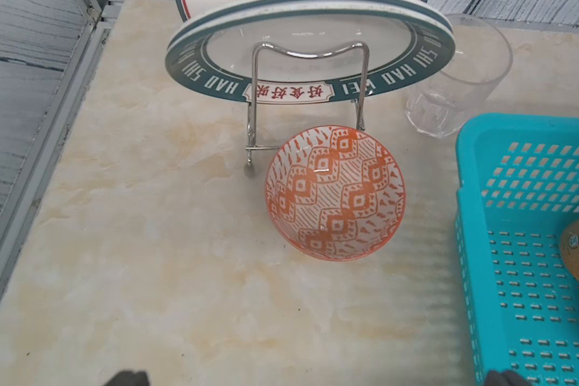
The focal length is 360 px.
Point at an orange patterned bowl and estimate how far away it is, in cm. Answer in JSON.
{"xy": [334, 185], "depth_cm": 34.4}
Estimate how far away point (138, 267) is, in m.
0.315
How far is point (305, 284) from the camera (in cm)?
31.5
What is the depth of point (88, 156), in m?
0.360
